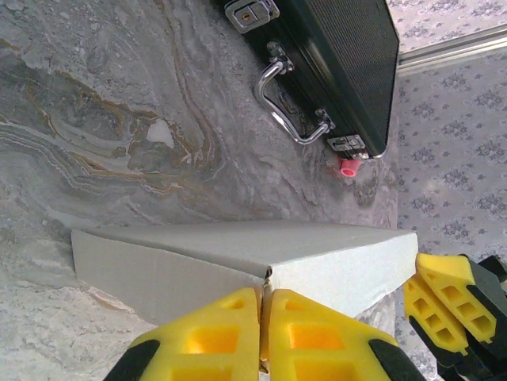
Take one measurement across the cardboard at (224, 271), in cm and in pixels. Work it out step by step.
True size ≈ 21.4 cm
Opposite edges: (78, 277), (414, 264)
Size in the image = √((414 - 78)² + (277 - 264)²) = 336 px
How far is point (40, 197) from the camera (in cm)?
15.8
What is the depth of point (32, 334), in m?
0.153
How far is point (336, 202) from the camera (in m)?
0.426
